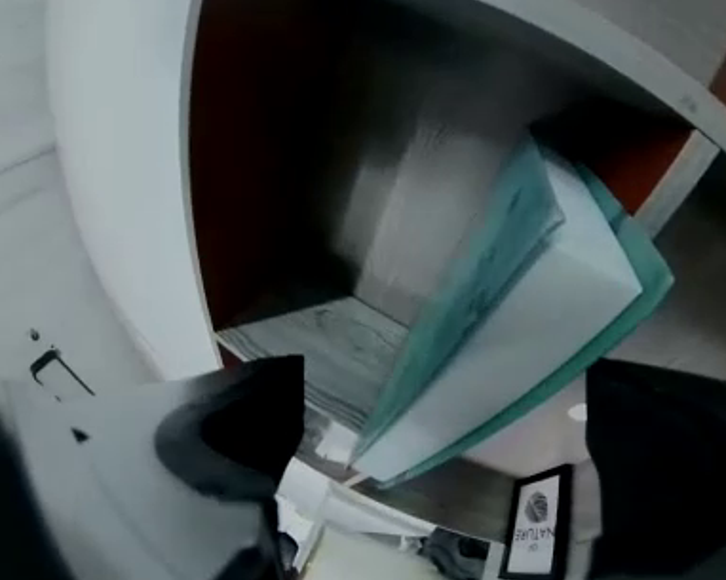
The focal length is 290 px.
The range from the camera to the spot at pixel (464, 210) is 22 cm.
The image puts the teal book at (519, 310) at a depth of 6 cm.
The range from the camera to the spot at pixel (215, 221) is 21 cm.
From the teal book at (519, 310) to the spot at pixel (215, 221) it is 21 cm.
